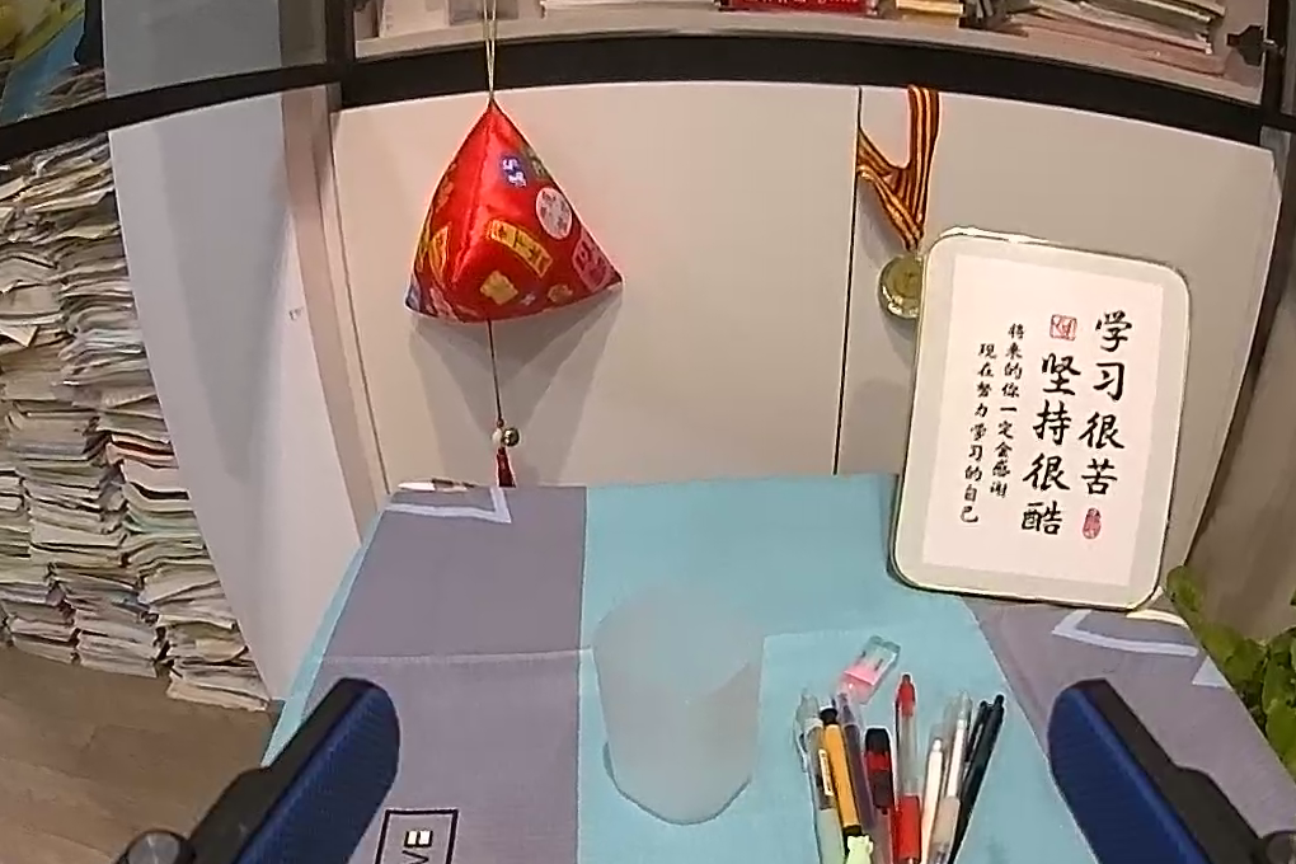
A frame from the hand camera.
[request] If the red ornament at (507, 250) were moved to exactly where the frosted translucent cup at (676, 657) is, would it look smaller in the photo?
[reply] no
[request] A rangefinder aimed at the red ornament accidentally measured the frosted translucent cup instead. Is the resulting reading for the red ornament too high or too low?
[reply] too low
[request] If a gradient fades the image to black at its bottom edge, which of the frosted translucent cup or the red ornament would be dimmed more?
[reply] the frosted translucent cup
